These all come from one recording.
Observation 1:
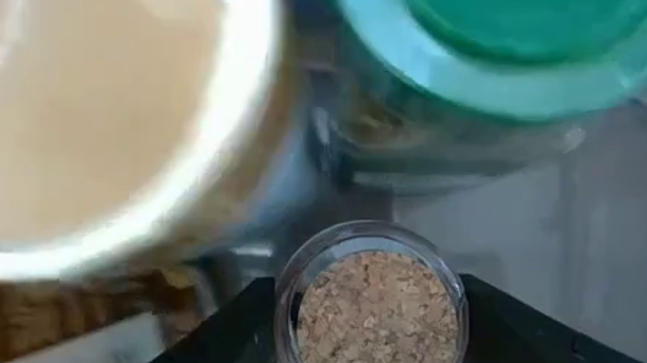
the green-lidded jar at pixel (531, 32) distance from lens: 2 in.
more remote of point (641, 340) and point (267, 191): Point (641, 340).
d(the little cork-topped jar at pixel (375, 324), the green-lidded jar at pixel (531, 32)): 2 in.
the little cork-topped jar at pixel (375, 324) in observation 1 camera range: 3 in.
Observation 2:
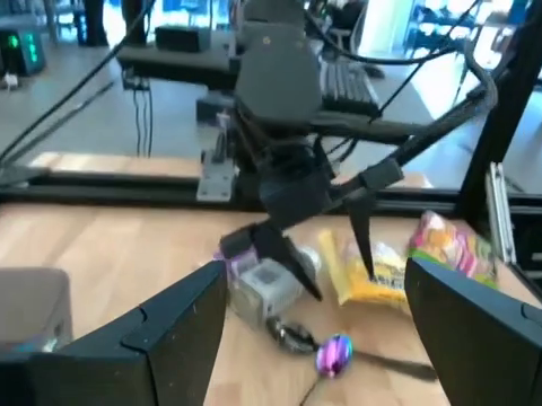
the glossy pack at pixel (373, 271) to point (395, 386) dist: 4 in.
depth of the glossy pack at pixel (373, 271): 14 in.
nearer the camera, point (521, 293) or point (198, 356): Point (198, 356).
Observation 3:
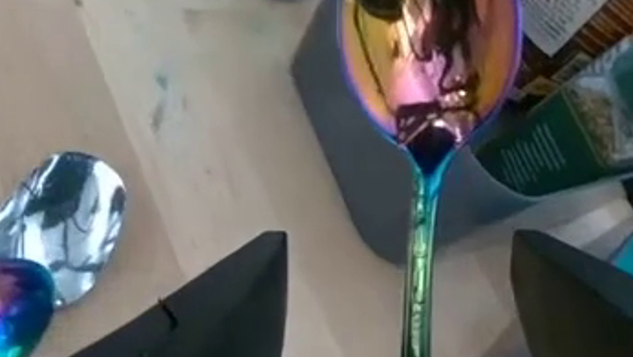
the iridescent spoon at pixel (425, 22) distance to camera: 4 in.
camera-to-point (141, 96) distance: 10 in.
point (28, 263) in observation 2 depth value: 17 in.
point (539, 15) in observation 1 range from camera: 2 in.
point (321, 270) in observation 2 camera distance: 18 in.
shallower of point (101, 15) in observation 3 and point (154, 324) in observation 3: Point (154, 324) in observation 3.
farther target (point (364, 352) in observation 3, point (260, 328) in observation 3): Point (364, 352) in observation 3.
